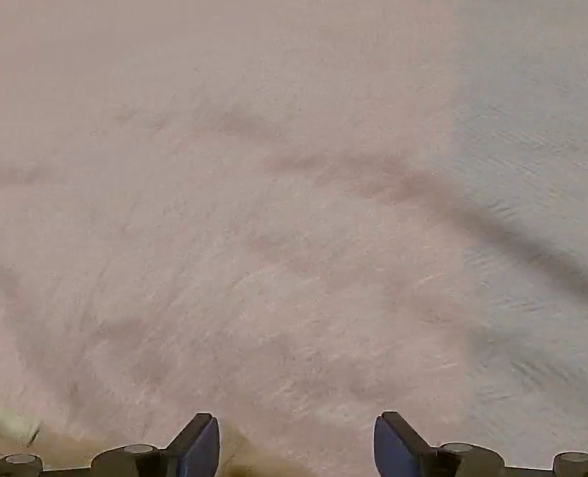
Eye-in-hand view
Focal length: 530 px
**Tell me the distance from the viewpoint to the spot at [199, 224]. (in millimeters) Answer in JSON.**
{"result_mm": 253}

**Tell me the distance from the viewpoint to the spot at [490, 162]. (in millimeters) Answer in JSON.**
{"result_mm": 239}

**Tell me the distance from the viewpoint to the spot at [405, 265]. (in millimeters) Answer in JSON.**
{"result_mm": 210}

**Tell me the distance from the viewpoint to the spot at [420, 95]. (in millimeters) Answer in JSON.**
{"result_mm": 287}

